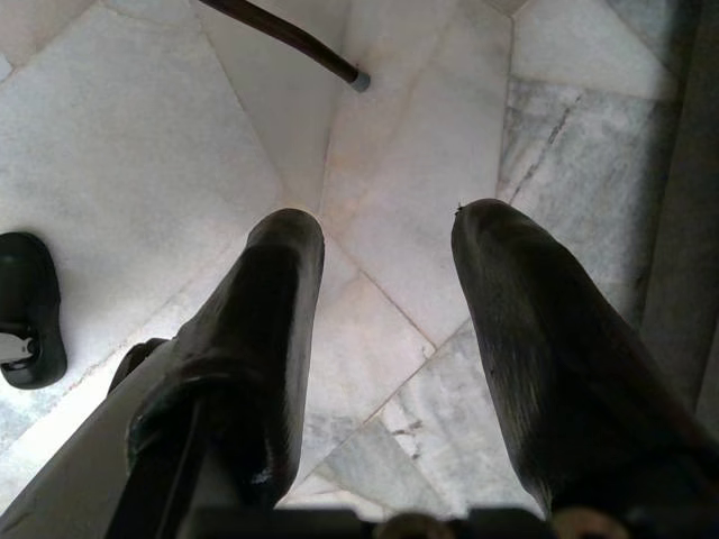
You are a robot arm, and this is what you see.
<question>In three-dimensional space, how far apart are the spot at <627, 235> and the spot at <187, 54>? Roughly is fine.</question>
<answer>about 69 cm</answer>
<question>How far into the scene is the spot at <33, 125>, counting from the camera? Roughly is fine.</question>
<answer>about 56 cm</answer>
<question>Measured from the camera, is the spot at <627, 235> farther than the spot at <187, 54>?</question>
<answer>yep</answer>
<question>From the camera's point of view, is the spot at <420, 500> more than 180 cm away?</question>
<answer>nope</answer>
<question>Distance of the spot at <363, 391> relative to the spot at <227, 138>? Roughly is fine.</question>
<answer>about 40 cm</answer>
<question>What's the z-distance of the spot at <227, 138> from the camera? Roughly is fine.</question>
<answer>about 60 cm</answer>
